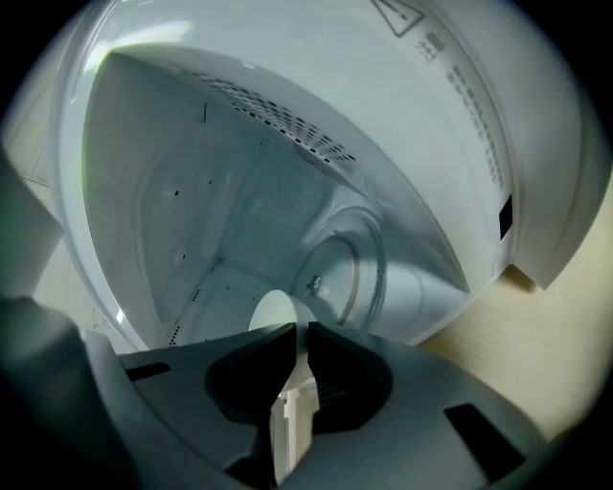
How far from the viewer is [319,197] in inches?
11.44

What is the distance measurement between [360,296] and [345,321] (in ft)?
0.102

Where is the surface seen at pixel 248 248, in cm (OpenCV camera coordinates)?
(-13.2, -0.7, 33.8)

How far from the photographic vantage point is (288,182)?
0.265 m

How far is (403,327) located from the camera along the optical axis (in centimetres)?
9.0

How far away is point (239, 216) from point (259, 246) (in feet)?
0.278

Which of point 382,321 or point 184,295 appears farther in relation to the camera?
point 184,295

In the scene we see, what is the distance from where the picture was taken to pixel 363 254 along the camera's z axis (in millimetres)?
163

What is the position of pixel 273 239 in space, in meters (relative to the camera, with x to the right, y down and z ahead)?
(-0.070, -0.027, 0.335)

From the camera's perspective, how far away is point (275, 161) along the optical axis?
0.754 feet

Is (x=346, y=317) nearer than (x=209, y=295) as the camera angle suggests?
Yes

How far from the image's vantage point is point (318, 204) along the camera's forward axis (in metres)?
0.299

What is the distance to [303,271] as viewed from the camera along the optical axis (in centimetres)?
28.5

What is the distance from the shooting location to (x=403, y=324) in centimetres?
9.1

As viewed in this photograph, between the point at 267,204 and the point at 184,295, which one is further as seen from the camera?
the point at 267,204

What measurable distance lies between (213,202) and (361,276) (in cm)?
23.4

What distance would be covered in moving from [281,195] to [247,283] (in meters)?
0.227

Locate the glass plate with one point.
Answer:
[356,257]
